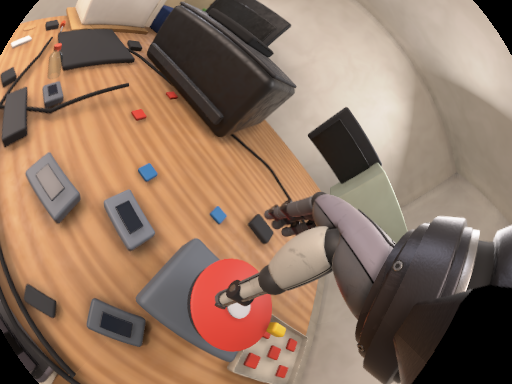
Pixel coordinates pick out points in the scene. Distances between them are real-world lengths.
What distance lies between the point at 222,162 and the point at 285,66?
196.5 cm

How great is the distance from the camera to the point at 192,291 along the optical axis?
19.7 cm

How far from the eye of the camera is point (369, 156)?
1.289 metres

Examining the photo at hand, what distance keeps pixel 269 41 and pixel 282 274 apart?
5.295 feet

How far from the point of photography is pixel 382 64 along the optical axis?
1.331 metres

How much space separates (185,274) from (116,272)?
0.172 metres

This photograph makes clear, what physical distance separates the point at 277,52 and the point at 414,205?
290.2cm

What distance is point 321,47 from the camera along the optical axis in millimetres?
1538

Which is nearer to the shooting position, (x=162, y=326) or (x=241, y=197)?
(x=162, y=326)

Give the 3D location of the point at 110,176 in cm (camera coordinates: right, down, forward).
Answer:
(-37.2, -4.0, 33.8)

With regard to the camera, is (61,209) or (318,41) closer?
(61,209)

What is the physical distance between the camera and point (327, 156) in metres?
1.438

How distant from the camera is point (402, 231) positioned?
1.225 metres

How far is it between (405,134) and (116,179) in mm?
2743

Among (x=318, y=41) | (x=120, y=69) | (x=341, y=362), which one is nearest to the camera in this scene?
(x=120, y=69)

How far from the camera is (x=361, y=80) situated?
1564mm

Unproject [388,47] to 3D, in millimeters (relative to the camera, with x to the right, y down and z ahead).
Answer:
(1637, -1785, 1166)

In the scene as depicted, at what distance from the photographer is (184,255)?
0.289 m

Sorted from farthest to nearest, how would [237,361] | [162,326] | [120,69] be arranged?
1. [120,69]
2. [237,361]
3. [162,326]

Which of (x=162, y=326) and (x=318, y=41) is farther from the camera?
(x=318, y=41)

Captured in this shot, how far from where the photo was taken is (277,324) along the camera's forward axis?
238 millimetres

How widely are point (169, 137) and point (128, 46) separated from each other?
2.442ft

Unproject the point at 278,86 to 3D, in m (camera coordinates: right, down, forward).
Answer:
(0.088, -0.414, 0.596)
